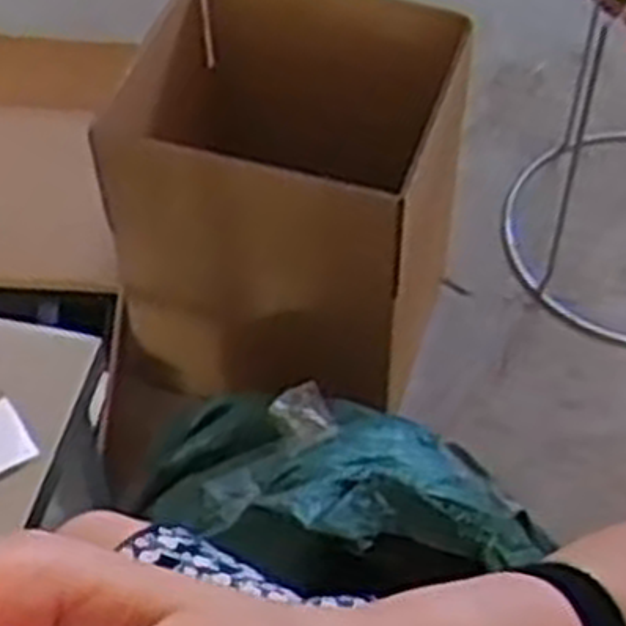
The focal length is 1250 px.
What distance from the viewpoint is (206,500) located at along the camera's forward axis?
105.5 centimetres

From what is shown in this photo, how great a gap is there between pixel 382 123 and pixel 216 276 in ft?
1.180

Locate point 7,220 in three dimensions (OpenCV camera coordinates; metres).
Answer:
(-0.376, -0.113, 1.558)

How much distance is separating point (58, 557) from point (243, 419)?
2.980ft

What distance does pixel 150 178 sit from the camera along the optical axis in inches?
46.87

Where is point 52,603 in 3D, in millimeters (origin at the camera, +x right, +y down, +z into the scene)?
(-54, 60, 260)

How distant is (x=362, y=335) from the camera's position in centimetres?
127.3

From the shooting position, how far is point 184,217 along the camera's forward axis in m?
1.216

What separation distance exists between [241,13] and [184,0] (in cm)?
6.2

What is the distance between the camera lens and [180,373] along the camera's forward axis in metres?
1.501

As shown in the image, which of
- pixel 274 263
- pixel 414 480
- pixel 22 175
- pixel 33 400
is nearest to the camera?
pixel 33 400

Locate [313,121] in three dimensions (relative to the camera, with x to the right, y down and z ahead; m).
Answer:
(0.001, -0.234, 1.541)

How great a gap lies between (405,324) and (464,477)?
0.565m

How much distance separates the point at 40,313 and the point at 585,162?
2.698 ft

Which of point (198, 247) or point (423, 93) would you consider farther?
point (423, 93)

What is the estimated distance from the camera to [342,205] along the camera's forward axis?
113.0cm

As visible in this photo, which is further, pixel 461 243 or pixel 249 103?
pixel 461 243

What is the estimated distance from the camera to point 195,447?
1.206m

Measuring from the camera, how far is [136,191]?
4.000 ft

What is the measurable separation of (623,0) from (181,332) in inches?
23.42

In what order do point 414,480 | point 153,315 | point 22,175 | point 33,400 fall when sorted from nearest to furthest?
point 33,400 → point 414,480 → point 153,315 → point 22,175

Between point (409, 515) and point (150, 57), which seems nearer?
point (409, 515)

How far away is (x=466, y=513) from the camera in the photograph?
1015 millimetres
